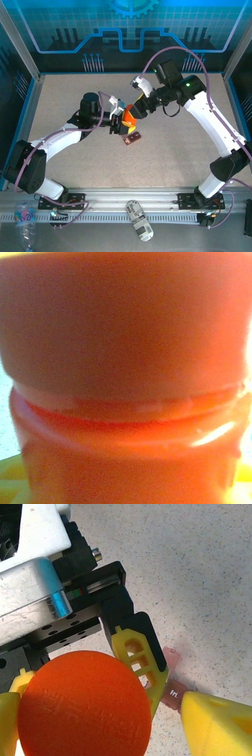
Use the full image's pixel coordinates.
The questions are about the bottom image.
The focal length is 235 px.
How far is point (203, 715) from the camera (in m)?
0.076
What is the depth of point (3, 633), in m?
0.082
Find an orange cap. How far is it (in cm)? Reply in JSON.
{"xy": [85, 710], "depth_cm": 8.4}
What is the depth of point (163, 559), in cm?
44.4
